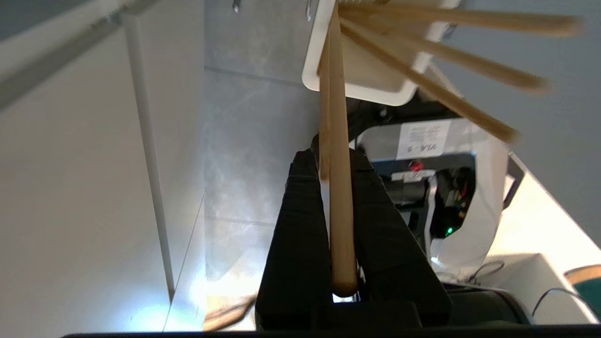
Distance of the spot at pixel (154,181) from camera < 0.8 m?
yes

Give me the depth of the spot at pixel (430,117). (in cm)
60.7 cm, roughly.

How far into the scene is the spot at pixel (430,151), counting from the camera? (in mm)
It's 658 mm away.

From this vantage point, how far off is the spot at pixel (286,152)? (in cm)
The spot at pixel (286,152) sits about 97.7 cm away.

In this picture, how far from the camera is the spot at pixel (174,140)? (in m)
That's 0.561 m.

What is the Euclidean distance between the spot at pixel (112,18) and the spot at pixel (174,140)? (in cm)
Around 28.4 cm, point to point.

